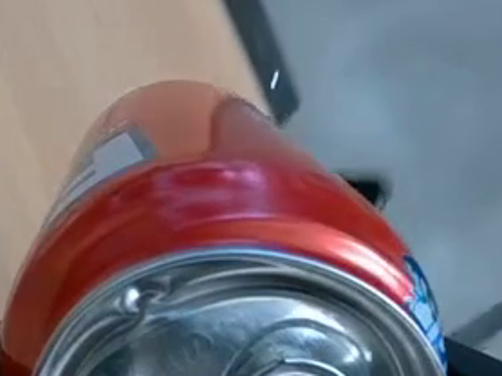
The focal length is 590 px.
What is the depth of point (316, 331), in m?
0.07
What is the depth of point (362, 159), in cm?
135.5
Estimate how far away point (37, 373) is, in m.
0.07
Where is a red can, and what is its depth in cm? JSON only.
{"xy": [194, 183], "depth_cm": 7.8}
